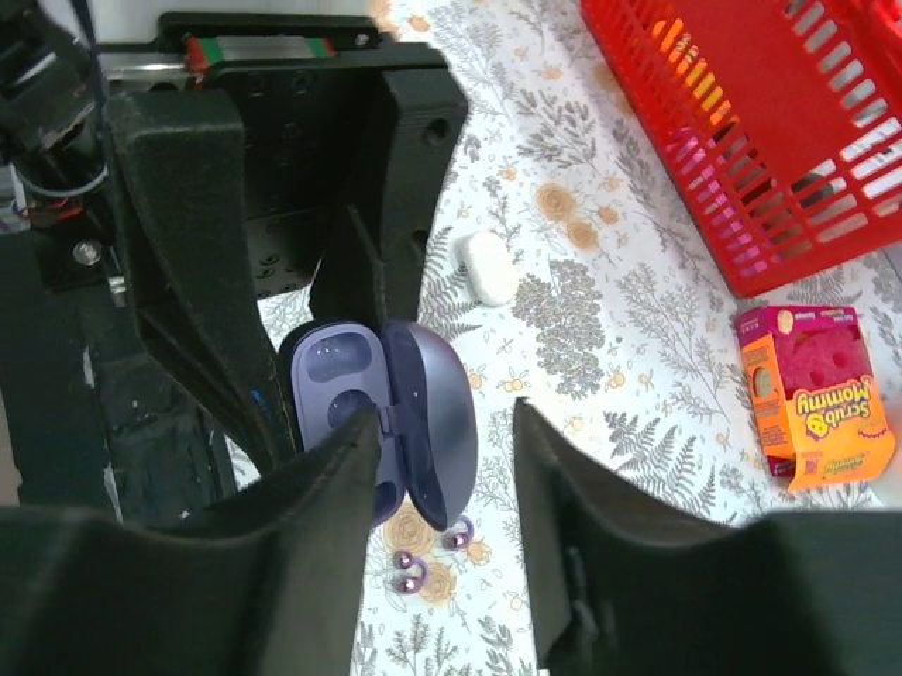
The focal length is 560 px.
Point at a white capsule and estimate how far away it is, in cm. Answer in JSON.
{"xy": [488, 268], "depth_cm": 46.7}
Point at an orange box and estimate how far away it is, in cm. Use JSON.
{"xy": [813, 410], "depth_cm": 47.5}
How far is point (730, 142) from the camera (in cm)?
48.3
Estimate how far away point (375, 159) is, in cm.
13.8
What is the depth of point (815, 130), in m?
0.405
